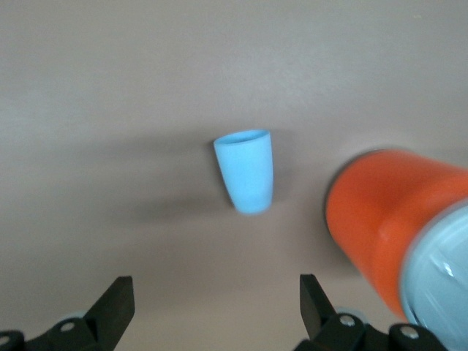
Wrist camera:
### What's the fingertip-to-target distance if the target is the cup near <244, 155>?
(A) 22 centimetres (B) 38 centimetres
(A)

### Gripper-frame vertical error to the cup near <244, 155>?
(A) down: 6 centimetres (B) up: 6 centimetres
(B)

